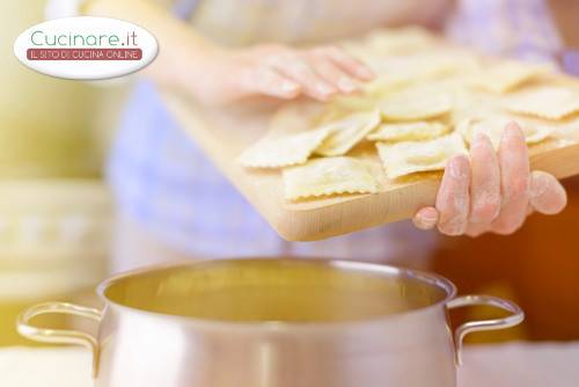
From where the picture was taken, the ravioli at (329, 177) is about 91 cm away.
